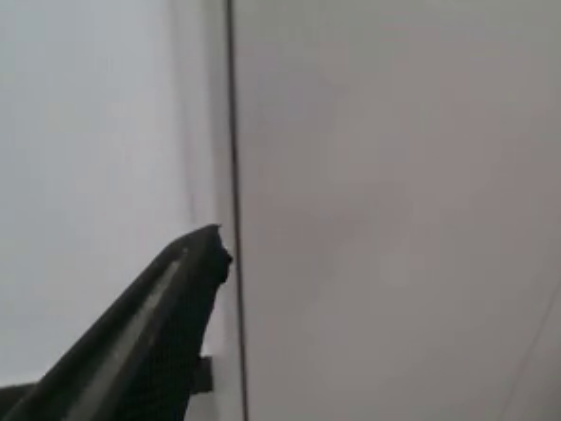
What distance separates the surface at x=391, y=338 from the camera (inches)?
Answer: Around 14.1 inches.
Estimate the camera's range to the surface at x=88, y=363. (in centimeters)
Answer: Roughly 9.3 centimeters.
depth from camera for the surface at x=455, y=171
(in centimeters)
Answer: The depth is 29.4 centimeters.
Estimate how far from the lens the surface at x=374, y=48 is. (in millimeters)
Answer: The depth is 247 millimeters.
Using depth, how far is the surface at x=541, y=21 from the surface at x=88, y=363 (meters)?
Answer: 0.238 meters or so.
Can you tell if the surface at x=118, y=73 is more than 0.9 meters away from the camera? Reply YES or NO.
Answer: NO
